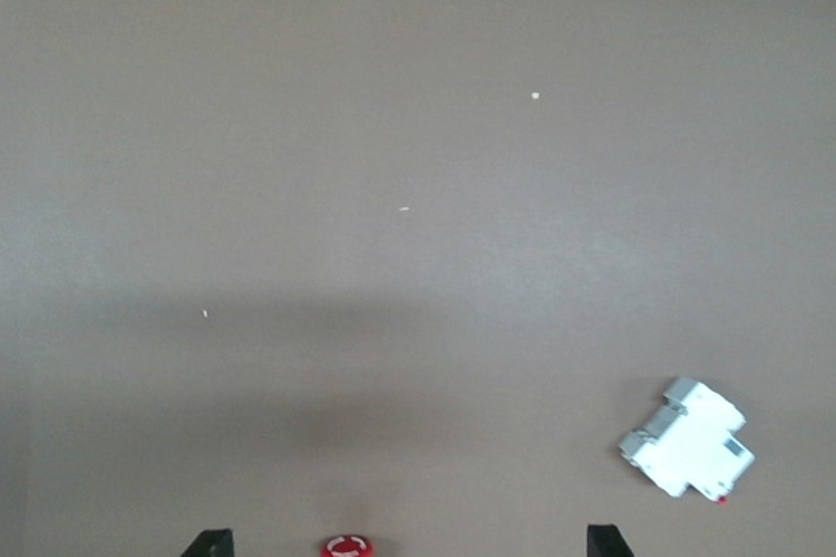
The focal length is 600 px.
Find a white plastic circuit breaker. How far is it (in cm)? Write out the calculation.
Location: (685, 447)
Endpoints: (659, 487), (729, 402)
Apparent size = √((729 - 659)² + (487 - 402)²) = 110 px
Physical size ≈ 7.7 cm
Distance = focal length · physical size / apparent size = 600 · 7.7 / 110 = 42.0 cm
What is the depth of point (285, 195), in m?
0.440
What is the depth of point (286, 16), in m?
0.432
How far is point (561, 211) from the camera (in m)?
0.445
